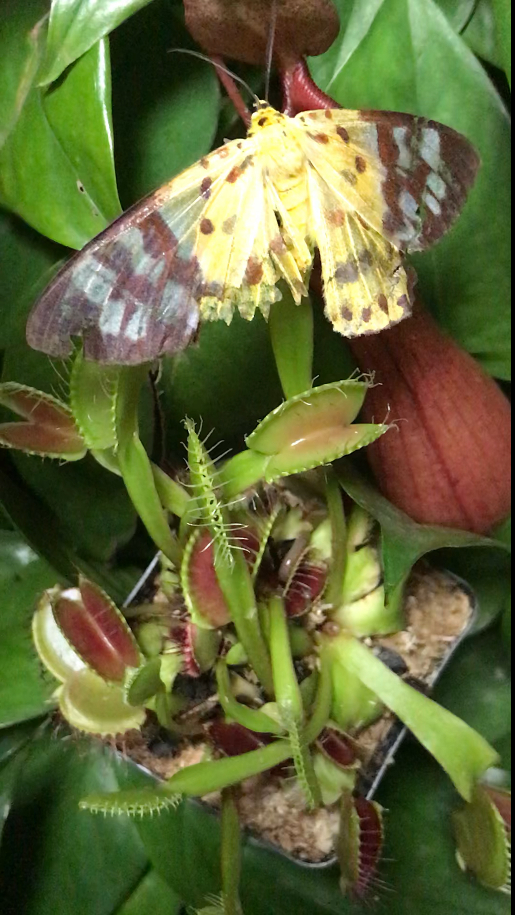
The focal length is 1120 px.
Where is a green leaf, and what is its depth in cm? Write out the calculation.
Position in the image: (420, 716)
Edges: (324, 637), (482, 774)
Apparent size = sqrt((482 - 324)**2 + (774 - 637)**2) = 209 px
True size ~ 4.1 cm
Distance from the camera = focal length * true size / apparent size = 1120 * 4.1 / 209 = 22.0 cm
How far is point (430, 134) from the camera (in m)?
0.199
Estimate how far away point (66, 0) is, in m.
0.209
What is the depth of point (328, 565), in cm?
23.9
